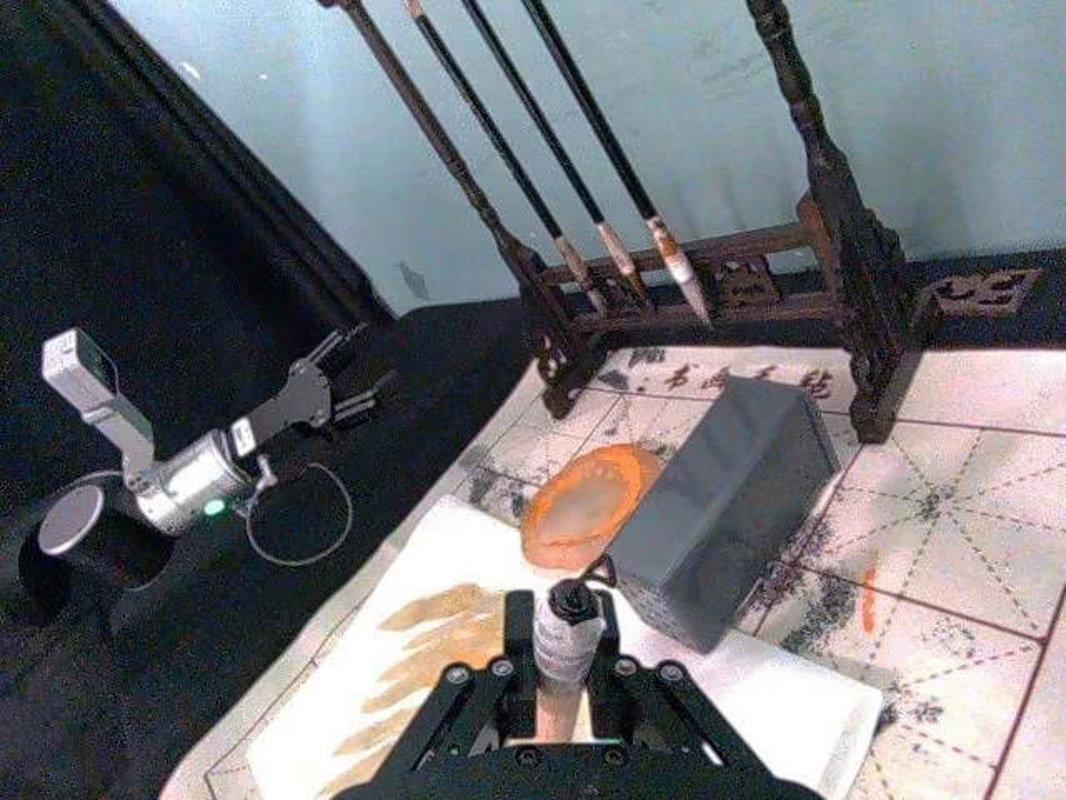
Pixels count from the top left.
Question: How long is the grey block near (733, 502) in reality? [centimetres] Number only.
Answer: 13.3

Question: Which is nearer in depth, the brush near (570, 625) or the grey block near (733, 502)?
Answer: brush

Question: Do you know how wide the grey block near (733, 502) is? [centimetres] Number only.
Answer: 7.0

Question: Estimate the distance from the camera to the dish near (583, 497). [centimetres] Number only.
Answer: 42.4

